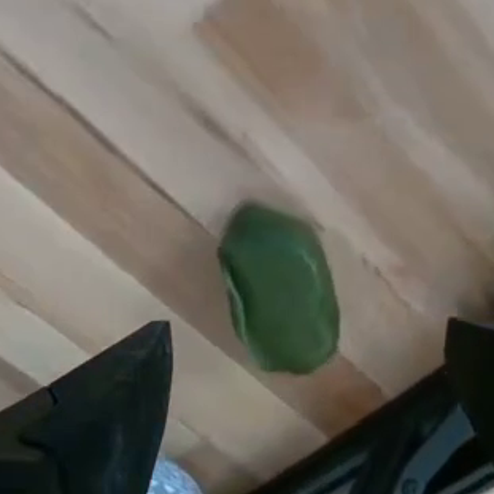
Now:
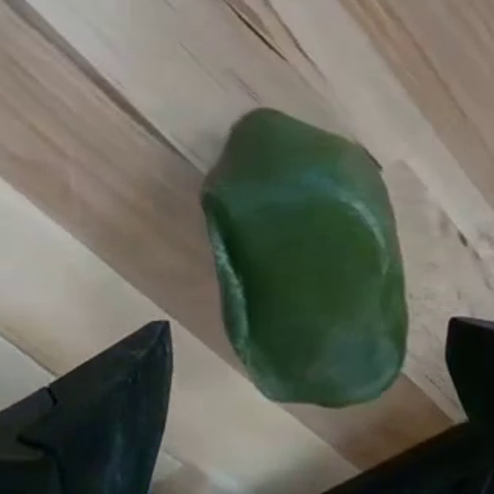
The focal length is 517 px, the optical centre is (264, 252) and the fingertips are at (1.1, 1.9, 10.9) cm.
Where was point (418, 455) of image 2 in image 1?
[365, 422]
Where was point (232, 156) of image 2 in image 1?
[235, 228]
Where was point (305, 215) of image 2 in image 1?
[277, 261]
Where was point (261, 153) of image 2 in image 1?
[253, 227]
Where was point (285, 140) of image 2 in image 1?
[266, 221]
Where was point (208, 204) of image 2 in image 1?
[221, 254]
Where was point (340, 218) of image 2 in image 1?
[296, 263]
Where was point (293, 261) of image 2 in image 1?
[270, 283]
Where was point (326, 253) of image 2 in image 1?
[287, 278]
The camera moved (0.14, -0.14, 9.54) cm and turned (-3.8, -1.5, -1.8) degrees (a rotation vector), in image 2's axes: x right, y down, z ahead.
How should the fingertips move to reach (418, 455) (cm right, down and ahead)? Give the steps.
In image 1: (365, 422)
Lens distortion: small
Corrected for the turn = (365, 422) rotated by (3.8, 1.5, 1.8) degrees = (372, 389)
Shift in y = 389 - 455 = -66 px
Pixels from centre = 389 - 252 = 137 px
Depth = (focal length × move down - pixels from centre × move ahead) / shift = (517 × (-0.14) - 137 × 9.54) / (-66) = (-72.38 - 1306.98) / (-66) = -1379.36 / (-66) = 20.9 cm
Right of the camera = (x - centre x) × depth / focal length = (418 - 264) × 20.9 / 517 = 6.2 cm
Down from the camera = (y - centre y) × depth / focal length = (455 - 252) × 20.9 / 517 = 8.2 cm
Offset = (right, down, depth) - fingertips = (6.2, 8.2, 20.9) - (1.1, 1.9, 10.9) = (5.1, 6.3, 10.0) cm
Would closing now pinch that exact spot? no
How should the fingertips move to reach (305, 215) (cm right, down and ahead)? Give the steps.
In image 1: (277, 261)
Lens distortion: small, but there's too little parallax to triangulate reliably
Depth by eye ≈ 10.7 cm
Right of the camera = (x - centre x) × depth / focal length = (305 - 264) × 10.7 / 517 = 0.8 cm
Down from the camera = (y - centre y) × depth / focal length = (215 - 252) × 10.7 / 517 = -0.8 cm
Offset = (right, down, depth) - fingertips = (0.8, -0.8, 10.7) - (1.1, 1.9, 10.9) = (-0.3, -2.7, -0.2) cm
Would closing now pinch that exact spot? no
